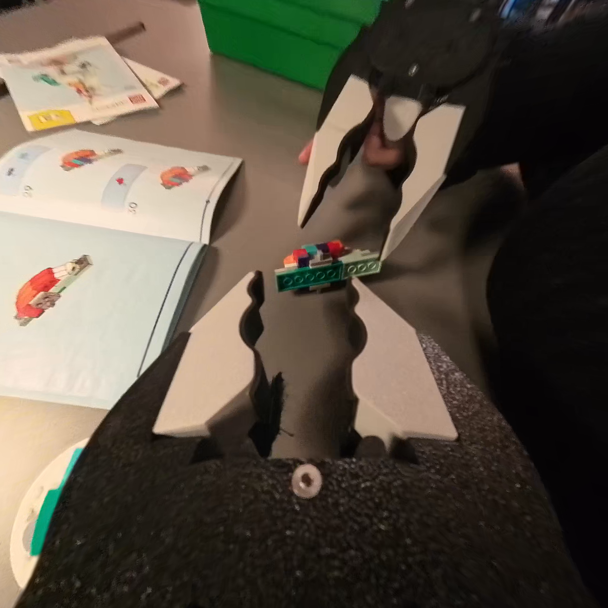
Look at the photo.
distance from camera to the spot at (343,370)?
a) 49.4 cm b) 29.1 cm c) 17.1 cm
c
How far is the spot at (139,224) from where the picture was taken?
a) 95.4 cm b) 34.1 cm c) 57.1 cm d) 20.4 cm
d
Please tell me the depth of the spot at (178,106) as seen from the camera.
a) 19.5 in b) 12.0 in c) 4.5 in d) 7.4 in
b
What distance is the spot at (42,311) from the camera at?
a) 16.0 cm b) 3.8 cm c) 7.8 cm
a
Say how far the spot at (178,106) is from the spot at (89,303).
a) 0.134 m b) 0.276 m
b
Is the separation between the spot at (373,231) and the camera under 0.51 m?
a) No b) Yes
b
